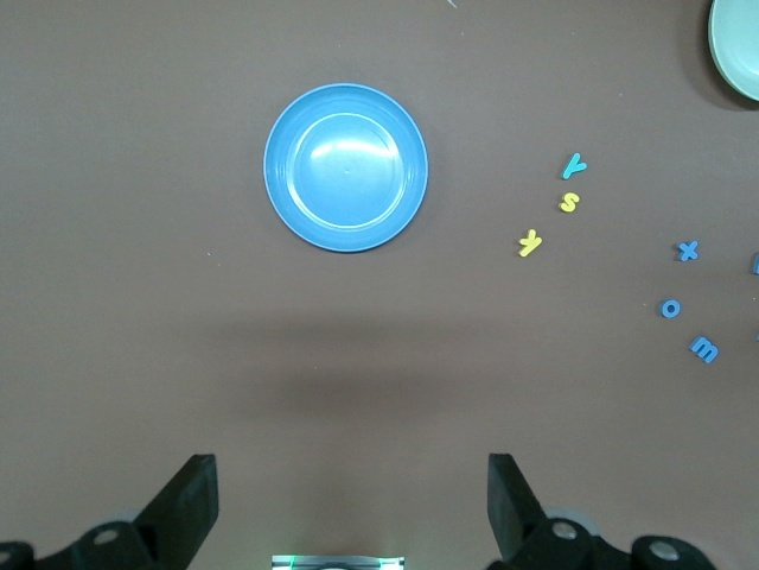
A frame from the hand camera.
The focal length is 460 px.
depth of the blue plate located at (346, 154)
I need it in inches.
22.4

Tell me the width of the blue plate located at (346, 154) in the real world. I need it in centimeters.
19.9

